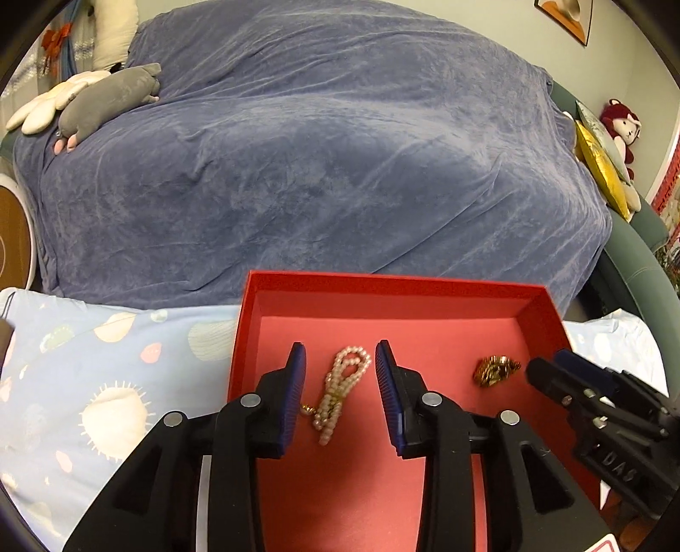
Determine whether the surface at x=338, y=389 or the surface at x=137, y=257 is closer to the camera.
A: the surface at x=137, y=257
B: the surface at x=338, y=389
B
Tell me the distance from the camera to the surface at x=164, y=352.
A: 0.156 meters
B: 0.240 meters
A
The surface at x=200, y=356 is less than 0.08 meters from camera, true?
A: No
B: Yes
A
The surface at x=159, y=322 is it farther from camera than the surface at x=455, y=195?
A: Yes
B: No
B
What is the distance between the camera and the surface at x=307, y=487?
A: 0.120 meters
B: 0.172 meters
A
Length of the straight line joining the surface at x=455, y=195 and the surface at x=164, y=352?
A: 0.213 meters
B: 0.607 meters
C: 0.360 meters
B
Can you estimate how far the surface at x=200, y=356 is from the surface at x=159, y=322?
A: 0.012 meters
B: 0.024 meters
C: 0.048 meters
D: 0.096 meters
C
